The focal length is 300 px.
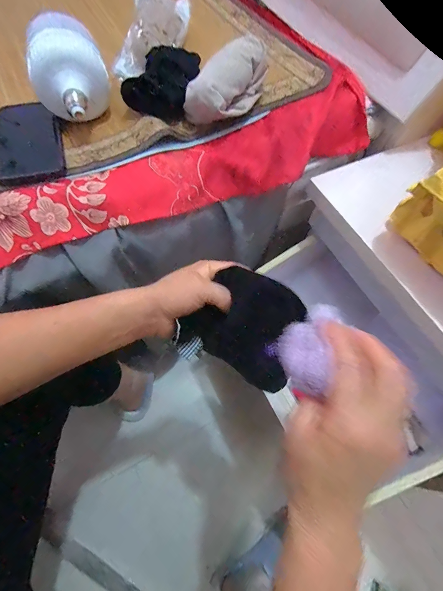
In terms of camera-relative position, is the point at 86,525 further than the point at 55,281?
Yes

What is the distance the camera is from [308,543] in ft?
0.64

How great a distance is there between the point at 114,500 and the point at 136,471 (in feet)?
0.22

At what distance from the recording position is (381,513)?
0.68 m

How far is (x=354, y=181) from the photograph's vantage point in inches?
17.40

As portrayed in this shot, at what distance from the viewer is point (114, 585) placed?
0.57 metres

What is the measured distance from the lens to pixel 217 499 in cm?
63.4

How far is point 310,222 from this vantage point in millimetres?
485

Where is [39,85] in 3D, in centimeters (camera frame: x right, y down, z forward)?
(-22.7, -26.1, 37.2)

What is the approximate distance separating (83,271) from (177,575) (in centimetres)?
60.8

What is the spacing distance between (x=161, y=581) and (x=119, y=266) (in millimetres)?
610

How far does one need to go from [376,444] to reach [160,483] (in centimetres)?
61.3

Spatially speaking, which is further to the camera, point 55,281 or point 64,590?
point 64,590

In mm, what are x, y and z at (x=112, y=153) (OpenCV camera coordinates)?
(-143, -185, 390)

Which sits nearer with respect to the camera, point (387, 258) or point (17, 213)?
point (17, 213)

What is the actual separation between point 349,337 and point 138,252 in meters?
0.29

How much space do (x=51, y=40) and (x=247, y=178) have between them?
275 millimetres

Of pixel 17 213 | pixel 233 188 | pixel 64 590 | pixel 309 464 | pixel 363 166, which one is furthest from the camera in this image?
pixel 64 590

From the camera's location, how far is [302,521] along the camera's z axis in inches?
7.79

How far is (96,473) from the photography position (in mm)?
655

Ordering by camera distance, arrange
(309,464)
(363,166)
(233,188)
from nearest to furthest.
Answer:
1. (309,464)
2. (233,188)
3. (363,166)

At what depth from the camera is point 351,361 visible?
20.3 centimetres

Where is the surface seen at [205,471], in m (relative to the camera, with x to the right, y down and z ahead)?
(-0.036, 0.391, 0.663)
